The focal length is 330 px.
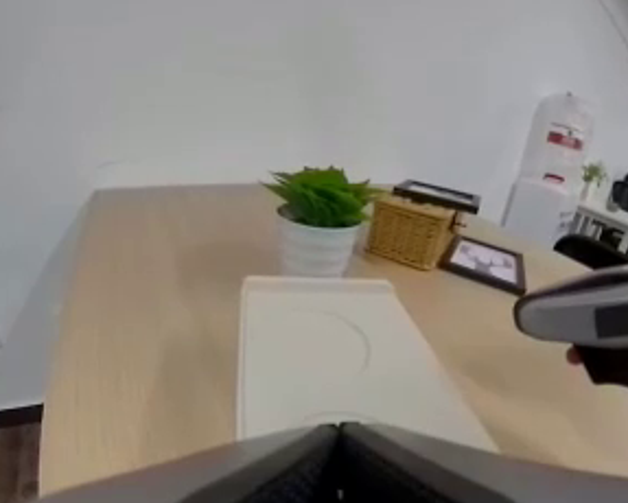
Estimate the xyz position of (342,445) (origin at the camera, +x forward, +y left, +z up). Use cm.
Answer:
(10.3, -1.0, -6.7)

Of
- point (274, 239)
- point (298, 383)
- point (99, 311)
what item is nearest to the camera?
point (298, 383)

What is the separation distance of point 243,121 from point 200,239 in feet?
1.531

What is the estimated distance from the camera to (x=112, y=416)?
0.214 meters

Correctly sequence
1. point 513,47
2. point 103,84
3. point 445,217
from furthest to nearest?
point 513,47
point 103,84
point 445,217

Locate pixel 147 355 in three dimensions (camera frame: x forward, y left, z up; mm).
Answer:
(281, 156, -96)

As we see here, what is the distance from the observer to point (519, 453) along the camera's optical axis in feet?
0.706

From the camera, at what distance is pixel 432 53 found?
3.478ft

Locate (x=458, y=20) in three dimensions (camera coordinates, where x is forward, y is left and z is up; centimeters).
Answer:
(105.1, -53.8, 88.6)

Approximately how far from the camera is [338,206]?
0.376 meters

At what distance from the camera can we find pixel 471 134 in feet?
4.342

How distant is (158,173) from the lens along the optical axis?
807 mm

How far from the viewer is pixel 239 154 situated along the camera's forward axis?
895mm

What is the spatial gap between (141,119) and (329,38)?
22.36 inches

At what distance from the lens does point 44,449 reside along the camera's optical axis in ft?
0.571

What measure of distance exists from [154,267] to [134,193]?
0.416 m

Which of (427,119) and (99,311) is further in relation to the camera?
(427,119)

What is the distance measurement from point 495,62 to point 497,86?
0.111 meters

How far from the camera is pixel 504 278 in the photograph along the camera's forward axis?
516 millimetres

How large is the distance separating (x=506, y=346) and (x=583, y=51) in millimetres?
2369

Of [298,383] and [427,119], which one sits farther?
[427,119]

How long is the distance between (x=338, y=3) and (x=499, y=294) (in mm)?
900
